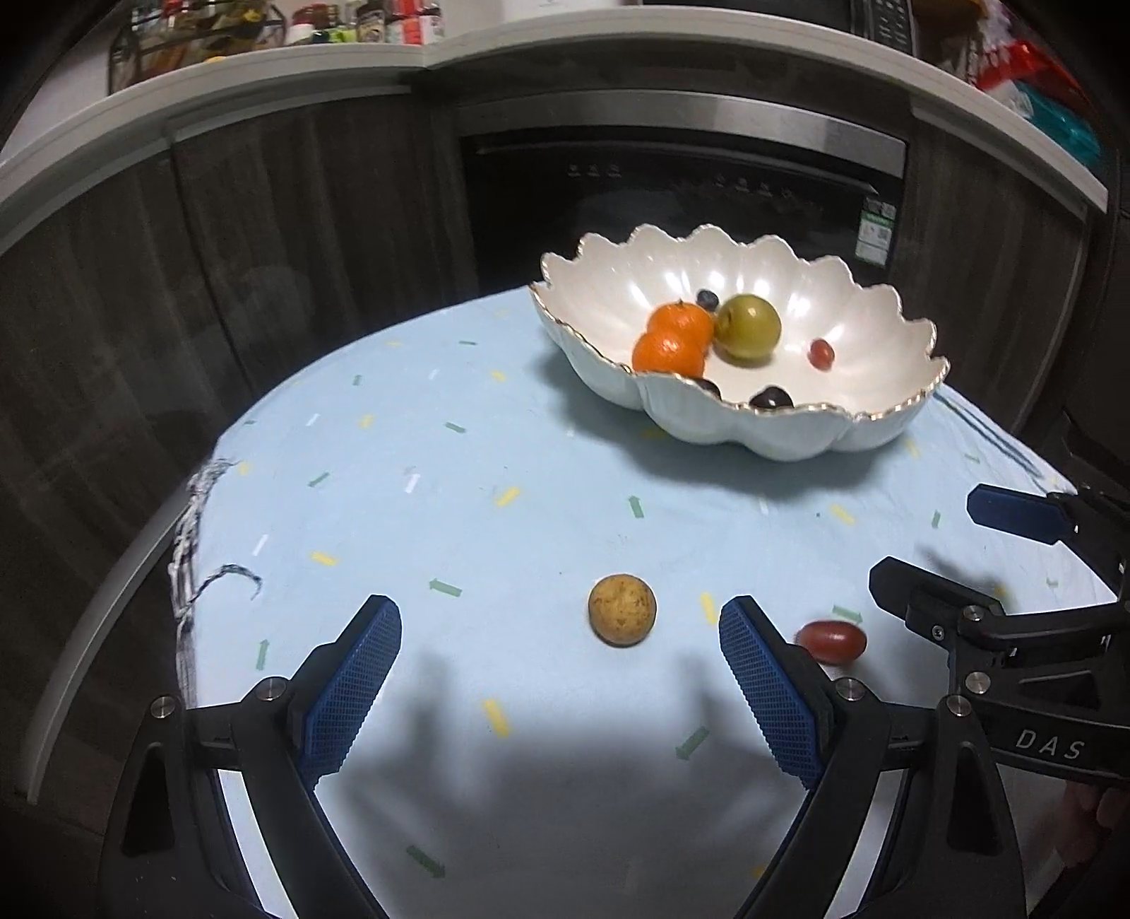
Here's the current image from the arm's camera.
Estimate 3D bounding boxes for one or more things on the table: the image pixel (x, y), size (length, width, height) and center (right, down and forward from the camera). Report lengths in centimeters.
1. brown round longan: [622, 609]; [2.5, 2.2, 1.9]; [2.2, 5.8, 15.5] cm

